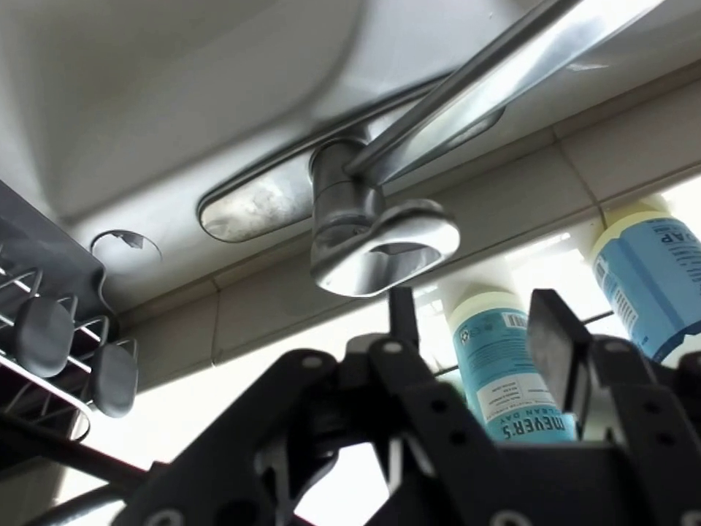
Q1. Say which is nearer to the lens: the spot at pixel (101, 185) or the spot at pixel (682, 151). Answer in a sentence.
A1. That would be the spot at pixel (682, 151).

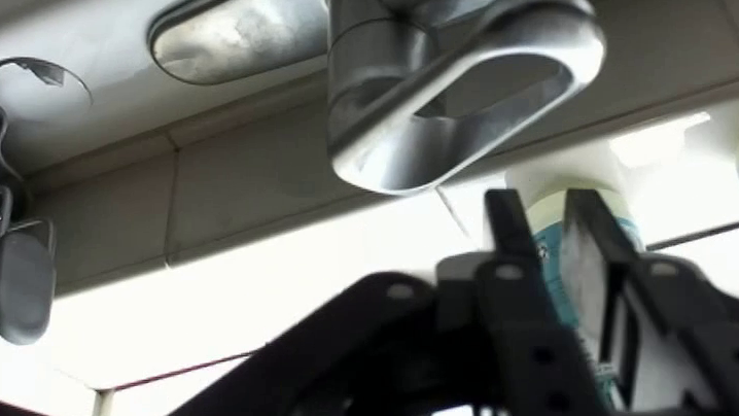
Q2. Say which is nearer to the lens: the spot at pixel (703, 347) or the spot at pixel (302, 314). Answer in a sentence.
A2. That would be the spot at pixel (703, 347).

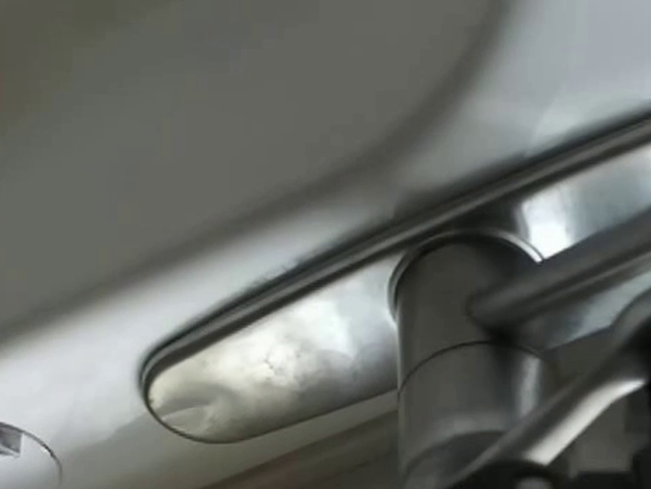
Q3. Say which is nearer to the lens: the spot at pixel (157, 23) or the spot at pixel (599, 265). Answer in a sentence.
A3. That would be the spot at pixel (599, 265).

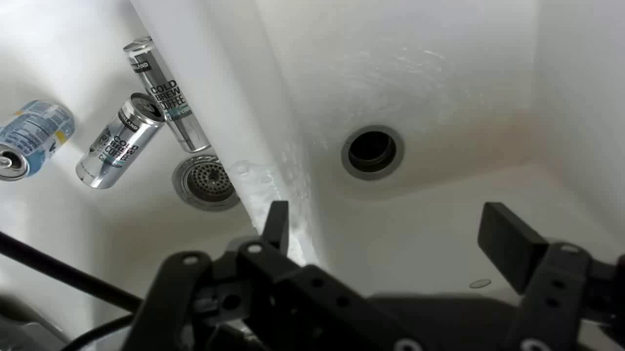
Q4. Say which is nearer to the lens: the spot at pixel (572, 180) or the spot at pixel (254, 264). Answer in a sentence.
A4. That would be the spot at pixel (254, 264).

